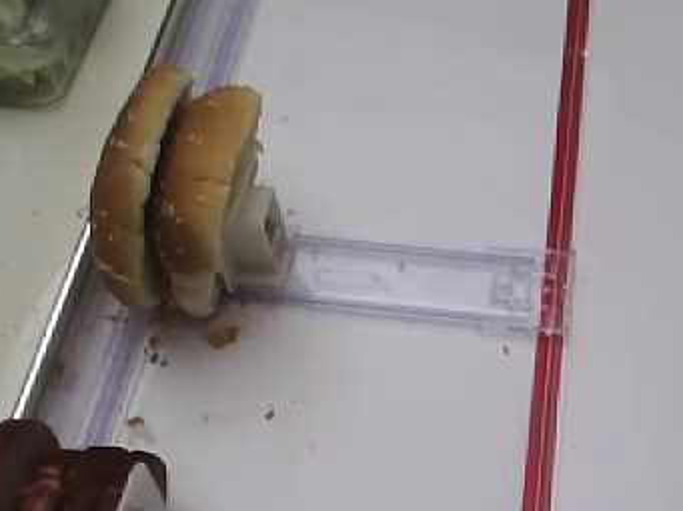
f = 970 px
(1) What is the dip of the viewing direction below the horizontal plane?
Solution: about 54 degrees
